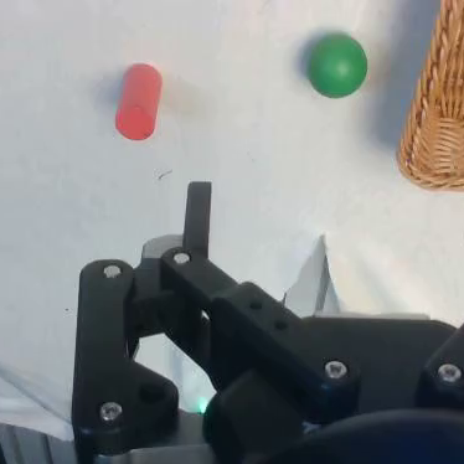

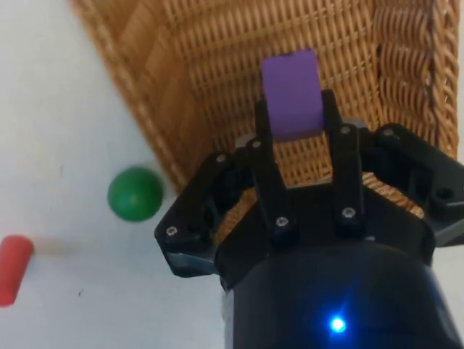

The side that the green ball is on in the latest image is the left.
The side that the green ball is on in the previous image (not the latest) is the right.
